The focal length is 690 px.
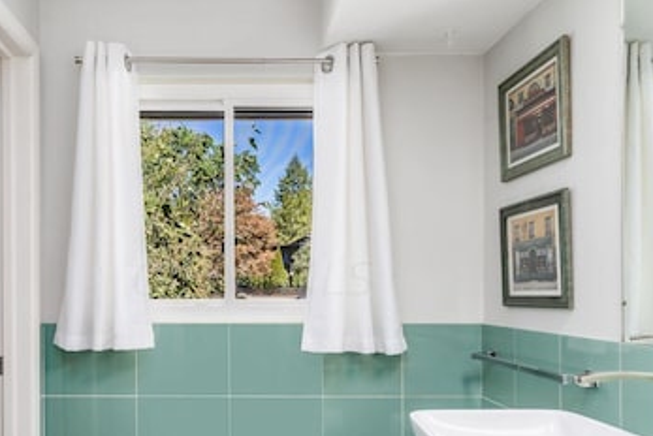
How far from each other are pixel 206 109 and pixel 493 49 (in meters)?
1.13

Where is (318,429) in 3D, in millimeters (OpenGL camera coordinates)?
(-30, -820, -2623)

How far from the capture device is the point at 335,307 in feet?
8.23

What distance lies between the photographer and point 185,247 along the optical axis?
8.95 ft

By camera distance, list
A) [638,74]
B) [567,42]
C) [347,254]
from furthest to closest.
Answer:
1. [347,254]
2. [567,42]
3. [638,74]

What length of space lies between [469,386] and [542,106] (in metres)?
1.10

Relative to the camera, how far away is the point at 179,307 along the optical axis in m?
2.69

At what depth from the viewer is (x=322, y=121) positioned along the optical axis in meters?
2.63

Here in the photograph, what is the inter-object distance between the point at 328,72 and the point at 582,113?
96cm

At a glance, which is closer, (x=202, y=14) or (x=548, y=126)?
(x=548, y=126)

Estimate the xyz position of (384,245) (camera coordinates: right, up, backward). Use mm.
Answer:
(209, -104, -2576)

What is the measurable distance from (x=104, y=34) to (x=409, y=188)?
4.35 feet

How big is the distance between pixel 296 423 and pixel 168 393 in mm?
508

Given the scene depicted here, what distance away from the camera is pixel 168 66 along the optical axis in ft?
8.79

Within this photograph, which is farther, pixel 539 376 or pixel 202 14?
pixel 202 14

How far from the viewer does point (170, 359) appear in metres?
2.57

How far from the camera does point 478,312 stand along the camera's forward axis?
9.11 ft

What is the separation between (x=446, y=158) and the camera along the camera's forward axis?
9.25 feet

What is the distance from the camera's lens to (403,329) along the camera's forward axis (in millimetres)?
2718

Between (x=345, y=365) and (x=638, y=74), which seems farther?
(x=345, y=365)

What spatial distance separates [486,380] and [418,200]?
75cm

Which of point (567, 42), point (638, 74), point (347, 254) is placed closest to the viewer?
point (638, 74)

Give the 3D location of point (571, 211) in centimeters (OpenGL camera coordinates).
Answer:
(71, 1, -213)
